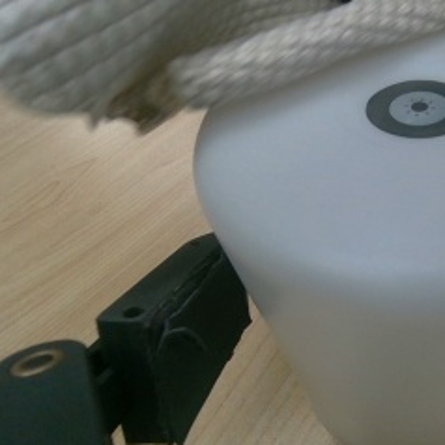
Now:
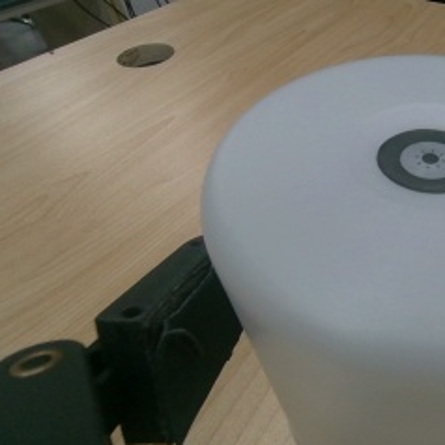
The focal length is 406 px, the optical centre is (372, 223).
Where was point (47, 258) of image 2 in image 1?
[58, 238]
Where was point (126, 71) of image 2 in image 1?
hidden
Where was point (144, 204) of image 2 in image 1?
[147, 186]
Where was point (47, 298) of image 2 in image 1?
[58, 274]
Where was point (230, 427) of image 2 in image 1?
[221, 387]
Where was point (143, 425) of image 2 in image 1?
on the gripper
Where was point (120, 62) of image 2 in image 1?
hidden
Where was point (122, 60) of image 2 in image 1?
hidden
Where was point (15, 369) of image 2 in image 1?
on the gripper
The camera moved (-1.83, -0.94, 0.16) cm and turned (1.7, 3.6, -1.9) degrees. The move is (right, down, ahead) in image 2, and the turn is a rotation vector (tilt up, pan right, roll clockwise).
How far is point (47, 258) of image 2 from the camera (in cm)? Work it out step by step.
Same point in image 1: (58, 238)
Lens distortion: small
With the camera's turn undone = (58, 238) rotated by (-1.7, -3.6, 1.9) degrees = (14, 240)
Disparity in x = 14 - 47 = -33 px
Pixels from centre = 14 - 372 = -358 px
Depth = (focal length * move right - pixels from centre * move ahead) / disparity = (406 * (-1.83) - (-358) * 0.16) / (-33) = (-742.98 - (-57.28)) / (-33) = -685.7 / (-33) = 20.8 cm
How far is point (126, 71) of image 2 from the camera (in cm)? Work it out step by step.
Same point in image 1: hidden, so can't triangulate
Depth: about 34.7 cm
